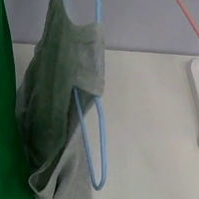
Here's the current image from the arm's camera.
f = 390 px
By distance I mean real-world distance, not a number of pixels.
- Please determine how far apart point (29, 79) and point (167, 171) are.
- 27.9 cm.
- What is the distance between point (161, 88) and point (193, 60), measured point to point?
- 9.3 cm.
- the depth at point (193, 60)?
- 78.5 cm.
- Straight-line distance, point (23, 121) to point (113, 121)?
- 15.9 cm.
